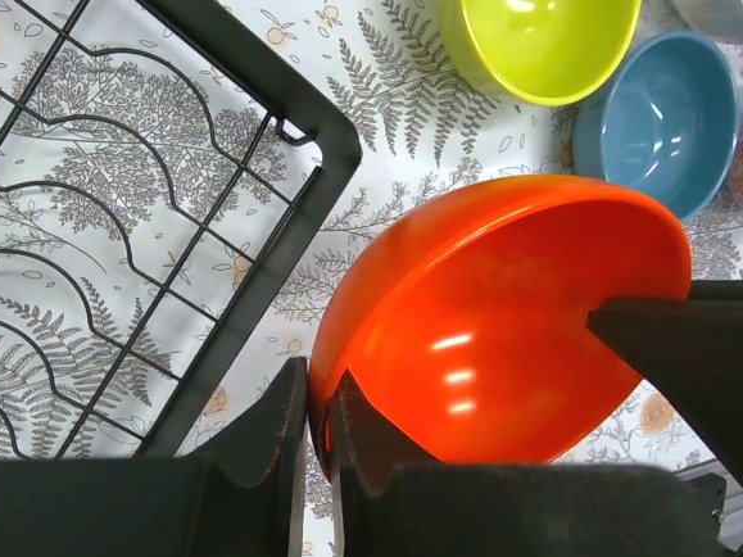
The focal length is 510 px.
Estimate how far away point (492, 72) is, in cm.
24.0
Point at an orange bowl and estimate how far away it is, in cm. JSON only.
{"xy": [456, 320], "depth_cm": 17.4}
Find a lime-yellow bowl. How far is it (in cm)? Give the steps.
Location: (544, 51)
Edges: (448, 53), (625, 53)
Apparent size = 625 - 448 = 177 px
True size: about 9.5 cm
Depth = focal length * true size / apparent size = 510 * 9.5 / 177 = 27.4 cm
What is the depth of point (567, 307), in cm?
16.6
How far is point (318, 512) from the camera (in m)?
0.330
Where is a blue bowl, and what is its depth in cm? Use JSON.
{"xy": [656, 134], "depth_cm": 34.0}
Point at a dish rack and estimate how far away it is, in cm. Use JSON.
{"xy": [26, 379], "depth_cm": 25.5}
